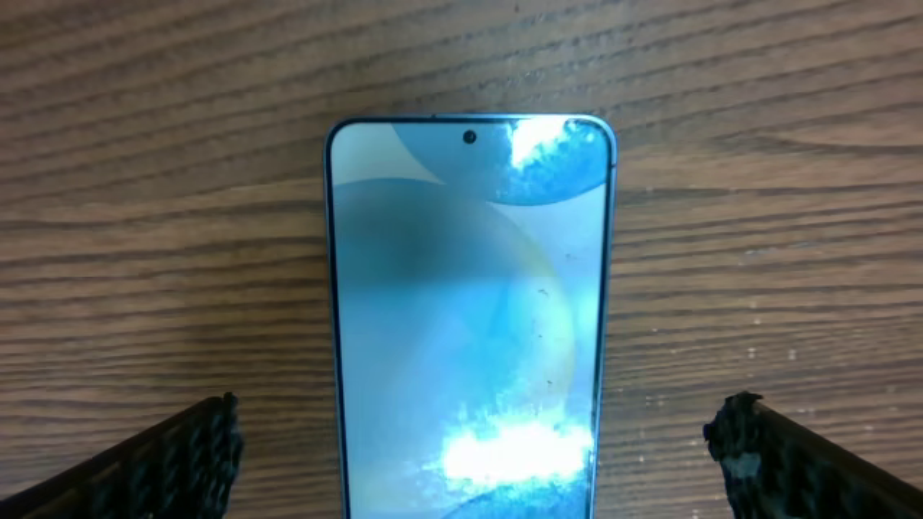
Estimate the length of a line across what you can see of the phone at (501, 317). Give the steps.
Real size ~ 7.5 cm
Edge pixels: (332, 317), (604, 317)
Size in the image = 604 - 332 = 272 px
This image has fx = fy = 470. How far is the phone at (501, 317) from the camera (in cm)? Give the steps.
Distance from the camera = focal length * real size / size in the image = 470 * 7.5 / 272 = 13.0 cm
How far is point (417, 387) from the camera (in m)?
0.133
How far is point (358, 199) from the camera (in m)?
0.122
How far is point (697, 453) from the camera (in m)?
0.091
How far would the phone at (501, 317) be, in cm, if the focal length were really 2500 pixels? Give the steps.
Distance from the camera = focal length * real size / size in the image = 2500 * 7.5 / 272 = 68.9 cm
